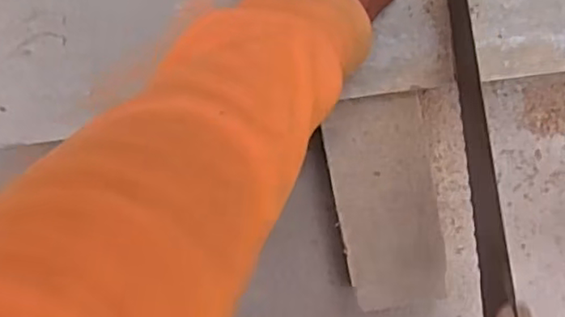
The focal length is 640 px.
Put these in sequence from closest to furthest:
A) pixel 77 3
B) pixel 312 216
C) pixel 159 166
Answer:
pixel 159 166 < pixel 77 3 < pixel 312 216

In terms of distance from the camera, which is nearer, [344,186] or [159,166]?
[159,166]

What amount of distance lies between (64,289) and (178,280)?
0.034 m

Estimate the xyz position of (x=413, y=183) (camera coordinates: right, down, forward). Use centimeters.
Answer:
(7.6, 1.4, 36.7)

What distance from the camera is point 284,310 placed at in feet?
1.426

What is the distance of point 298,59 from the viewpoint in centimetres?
24.8

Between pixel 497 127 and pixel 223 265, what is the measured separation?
254mm

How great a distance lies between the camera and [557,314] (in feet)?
1.355

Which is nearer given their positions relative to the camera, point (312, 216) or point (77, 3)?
point (77, 3)

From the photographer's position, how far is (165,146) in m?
0.195

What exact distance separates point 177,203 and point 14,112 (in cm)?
20.9

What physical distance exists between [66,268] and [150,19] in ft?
0.701

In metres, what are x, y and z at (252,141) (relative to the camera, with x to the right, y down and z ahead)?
(-0.009, -0.006, 0.216)

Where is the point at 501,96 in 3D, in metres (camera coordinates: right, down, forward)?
(0.138, -0.039, 0.387)

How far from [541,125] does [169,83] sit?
0.854 ft

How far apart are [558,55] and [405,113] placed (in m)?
0.090

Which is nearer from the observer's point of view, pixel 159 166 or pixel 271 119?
pixel 159 166

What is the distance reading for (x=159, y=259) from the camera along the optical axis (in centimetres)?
17.4

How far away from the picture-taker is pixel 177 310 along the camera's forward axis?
0.177m

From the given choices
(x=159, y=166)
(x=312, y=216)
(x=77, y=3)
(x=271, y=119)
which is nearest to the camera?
(x=159, y=166)

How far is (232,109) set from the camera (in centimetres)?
21.9

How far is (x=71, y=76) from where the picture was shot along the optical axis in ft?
1.153

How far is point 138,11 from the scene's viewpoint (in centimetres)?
34.2
